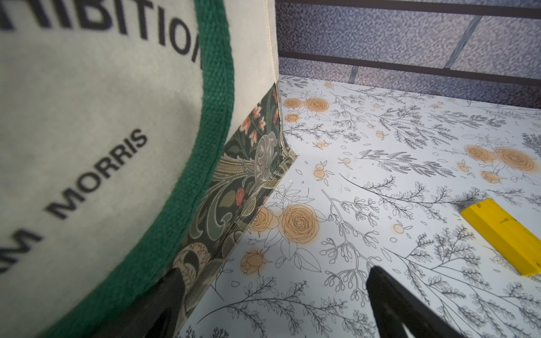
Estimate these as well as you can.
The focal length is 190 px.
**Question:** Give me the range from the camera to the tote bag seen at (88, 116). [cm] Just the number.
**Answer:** 5.5

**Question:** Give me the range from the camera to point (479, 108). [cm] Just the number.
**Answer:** 30.8

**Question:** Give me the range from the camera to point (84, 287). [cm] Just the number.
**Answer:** 6.2

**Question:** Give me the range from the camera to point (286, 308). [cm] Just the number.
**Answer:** 14.7

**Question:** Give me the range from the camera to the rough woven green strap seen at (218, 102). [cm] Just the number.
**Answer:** 9.5

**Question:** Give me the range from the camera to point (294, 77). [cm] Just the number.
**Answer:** 37.3

